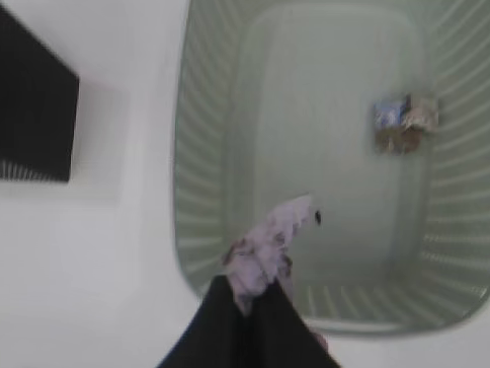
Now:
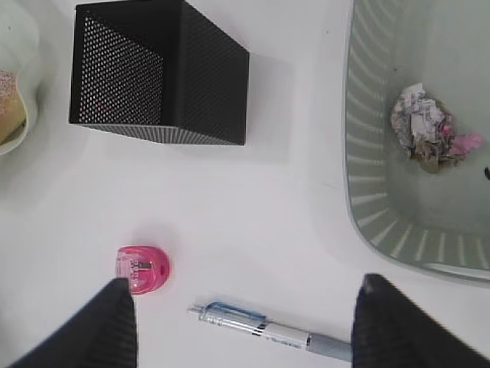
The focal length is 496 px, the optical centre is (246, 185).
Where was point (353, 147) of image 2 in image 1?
[184, 181]
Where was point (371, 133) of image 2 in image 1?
[205, 170]
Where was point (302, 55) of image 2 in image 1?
[136, 89]
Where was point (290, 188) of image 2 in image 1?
[119, 232]
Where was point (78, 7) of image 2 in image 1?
out of view
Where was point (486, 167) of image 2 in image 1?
[317, 211]
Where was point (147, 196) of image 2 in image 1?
out of view
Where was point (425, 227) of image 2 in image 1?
hidden
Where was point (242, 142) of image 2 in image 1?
[65, 178]
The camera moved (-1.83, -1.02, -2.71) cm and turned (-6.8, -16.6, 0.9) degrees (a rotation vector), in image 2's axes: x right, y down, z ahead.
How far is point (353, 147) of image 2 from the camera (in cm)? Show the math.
In image 1: (184, 181)
Lens distortion: small
Corrected for the turn = (184, 181) rotated by (6.8, 16.6, -0.9) degrees = (328, 121)
Shift in y = 121 − 147 = -26 px
Pixels from centre = 121 − 185 = -64 px
Depth = (focal length × move down − pixels from centre × move ahead) ÷ shift = (496 × (-1.02) − (-64) × (-2.71)) ÷ (-26) = (-505.92 − 173.44) ÷ (-26) = -679.36 ÷ (-26) = 26.1 cm
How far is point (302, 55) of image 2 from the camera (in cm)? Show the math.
In image 1: (136, 89)
Lens distortion: small
Corrected for the turn = (136, 89) rotated by (6.8, 16.6, -0.9) degrees = (279, 29)
Shift in y = 29 − 55 = -26 px
Pixels from centre = 29 − 185 = -156 px
Depth = (focal length × move down − pixels from centre × move ahead) ÷ shift = (496 × (-1.02) − (-156) × (-2.71)) ÷ (-26) = (-505.92 − 422.76) ÷ (-26) = -928.68 ÷ (-26) = 35.7 cm
